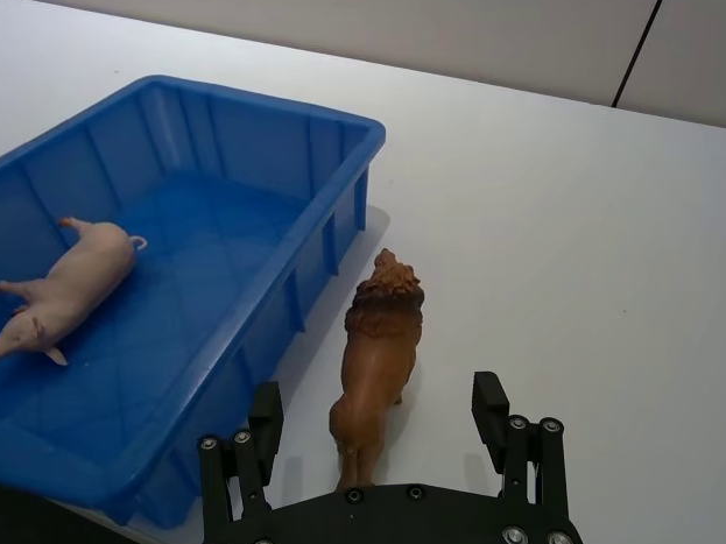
**Depth reading at the box near <252, 145>?**
32.0cm

**Please tell me the depth of the surface at <643, 311> as seen from the camera.**
28.2cm

**Depth to the surface at <65, 42>, please.**
52.9cm

**Report the depth value at the brown doll near <375, 355>.**
18.7cm

**Camera distance of the pink doll near <72, 285>?**
23.8cm

**Measure how much further back the surface at <593, 210> is relative to the surface at <656, 358>.**
9.2cm

**Which of the two, the surface at <495, 337> or the surface at <212, 502>, is further from the camera?**
The surface at <495, 337>

**Q: distance between the box near <252, 145> and the pink doll near <72, 285>?**
14.6cm

